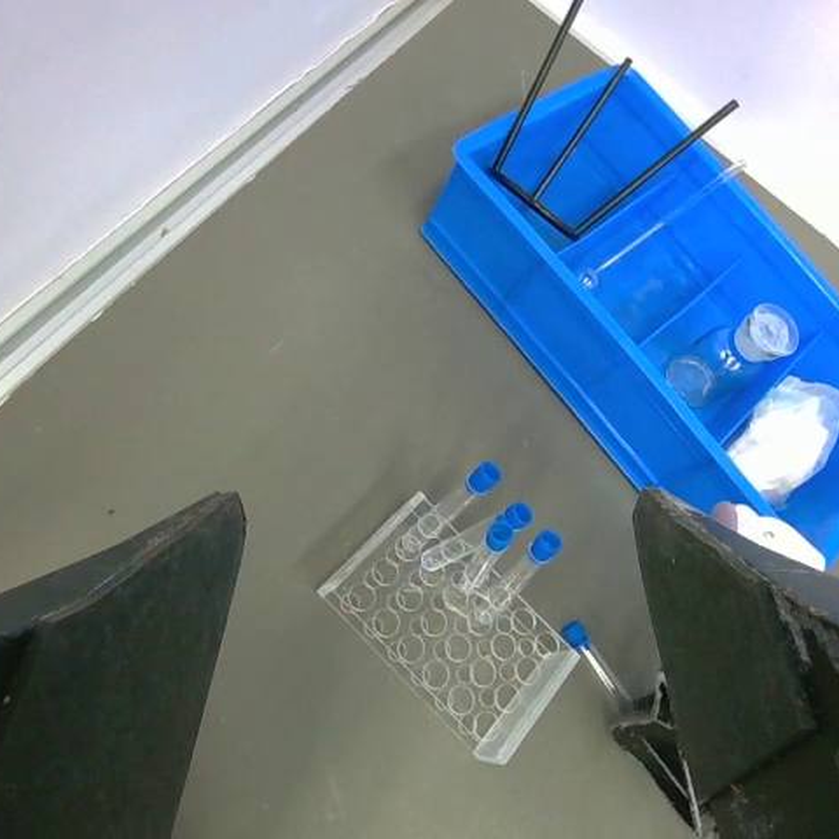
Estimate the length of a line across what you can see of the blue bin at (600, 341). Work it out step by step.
Real span ≈ 20.8 cm
Opposite edges: (576, 413), (782, 231)
Span in pixels = √((782 − 576)² + (413 − 231)²) = 275 px
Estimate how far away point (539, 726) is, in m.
0.401
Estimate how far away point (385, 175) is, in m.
0.513
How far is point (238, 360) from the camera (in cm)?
42.2
